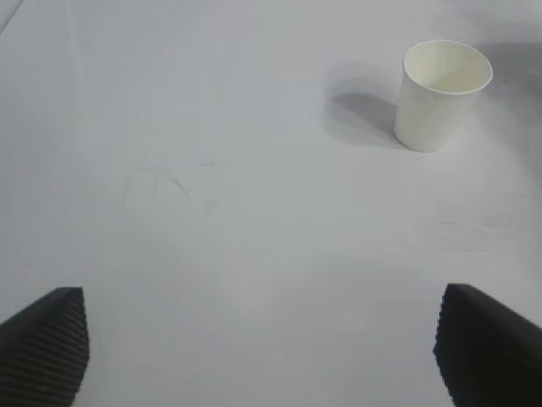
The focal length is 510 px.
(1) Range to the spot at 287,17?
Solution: I'd say 63.0 cm.
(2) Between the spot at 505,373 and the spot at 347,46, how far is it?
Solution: Somewhere around 54.6 cm.
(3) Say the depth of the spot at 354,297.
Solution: Estimated at 39.8 cm.
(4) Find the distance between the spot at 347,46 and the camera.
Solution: The camera is 59.5 cm from the spot at 347,46.
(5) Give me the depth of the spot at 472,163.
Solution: 48.4 cm from the camera.
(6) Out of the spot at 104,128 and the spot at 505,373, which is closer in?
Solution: I'd say the spot at 505,373.
